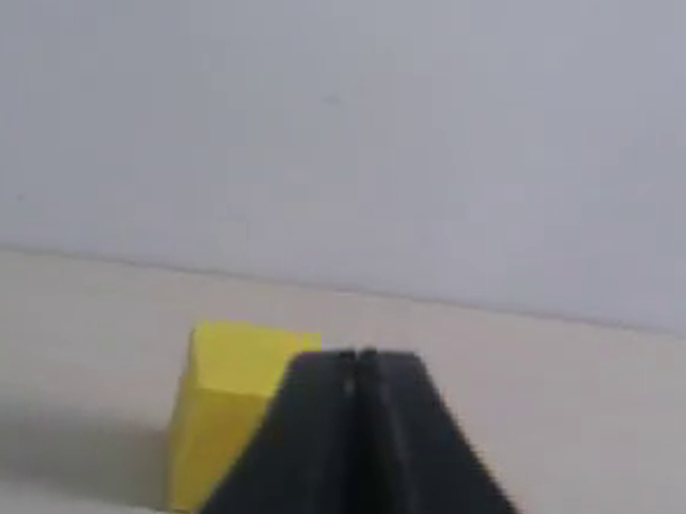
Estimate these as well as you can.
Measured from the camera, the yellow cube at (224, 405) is 19 inches away.
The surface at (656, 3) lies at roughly 25 inches from the camera.
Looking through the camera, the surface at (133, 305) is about 26 inches away.
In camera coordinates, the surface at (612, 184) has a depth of 27 inches.
